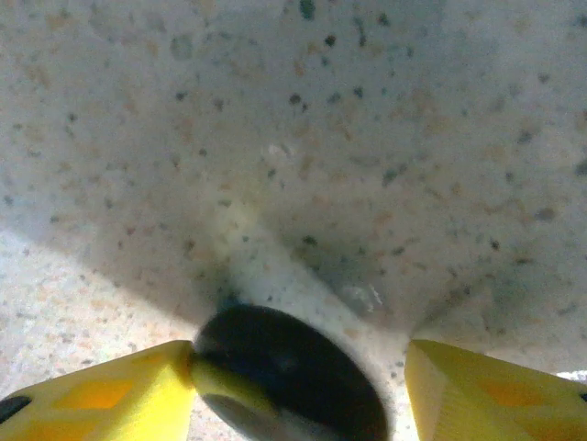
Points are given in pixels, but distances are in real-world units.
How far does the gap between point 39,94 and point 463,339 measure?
0.328 feet

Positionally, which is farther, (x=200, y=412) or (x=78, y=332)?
(x=200, y=412)

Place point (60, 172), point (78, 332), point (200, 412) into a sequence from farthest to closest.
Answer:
point (200, 412), point (78, 332), point (60, 172)

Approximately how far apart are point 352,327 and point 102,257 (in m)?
0.062

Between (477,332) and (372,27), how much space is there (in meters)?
0.073

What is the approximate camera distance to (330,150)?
57 mm

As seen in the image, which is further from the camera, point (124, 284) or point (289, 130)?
point (124, 284)

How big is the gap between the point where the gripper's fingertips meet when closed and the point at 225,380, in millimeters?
23

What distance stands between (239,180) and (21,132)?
0.126 ft

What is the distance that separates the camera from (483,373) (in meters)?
0.071

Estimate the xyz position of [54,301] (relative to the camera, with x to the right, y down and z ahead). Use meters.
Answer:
(-0.067, 0.022, 0.099)

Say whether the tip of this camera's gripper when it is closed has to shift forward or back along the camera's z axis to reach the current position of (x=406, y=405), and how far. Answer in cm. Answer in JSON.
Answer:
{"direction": "forward", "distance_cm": 2.4}

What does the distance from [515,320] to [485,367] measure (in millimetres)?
15

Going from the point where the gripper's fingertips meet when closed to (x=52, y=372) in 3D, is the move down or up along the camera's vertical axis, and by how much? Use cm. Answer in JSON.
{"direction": "down", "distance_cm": 2.2}

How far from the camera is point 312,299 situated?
0.274 feet

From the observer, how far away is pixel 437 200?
61 millimetres

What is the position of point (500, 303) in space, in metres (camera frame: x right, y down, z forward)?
(0.044, 0.017, 0.077)

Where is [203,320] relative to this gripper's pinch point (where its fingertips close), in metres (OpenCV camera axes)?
(-0.026, -0.009, 0.003)

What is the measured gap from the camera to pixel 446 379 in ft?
0.226

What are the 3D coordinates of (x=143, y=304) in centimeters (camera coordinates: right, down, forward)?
(-4.0, 2.1, 9.4)

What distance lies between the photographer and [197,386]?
0.289 ft

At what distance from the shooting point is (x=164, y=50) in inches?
1.94

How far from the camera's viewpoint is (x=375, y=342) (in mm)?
93

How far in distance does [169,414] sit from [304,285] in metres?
0.040

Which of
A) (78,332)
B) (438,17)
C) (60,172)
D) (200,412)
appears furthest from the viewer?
(200,412)

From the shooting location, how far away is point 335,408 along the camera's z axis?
7.0 centimetres
